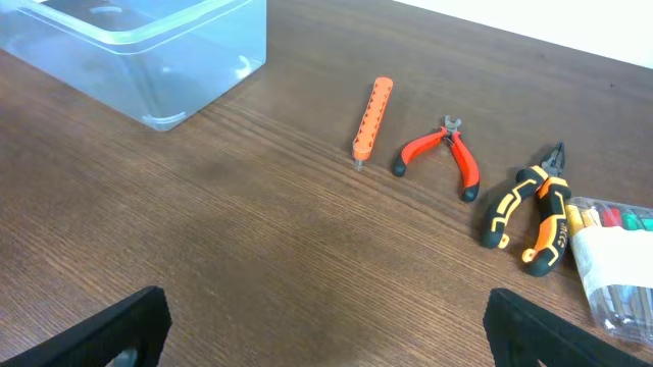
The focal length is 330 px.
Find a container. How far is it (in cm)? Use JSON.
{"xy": [153, 55], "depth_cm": 26.1}
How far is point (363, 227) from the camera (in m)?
0.259
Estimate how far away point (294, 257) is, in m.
0.238
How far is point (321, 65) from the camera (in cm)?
41.2
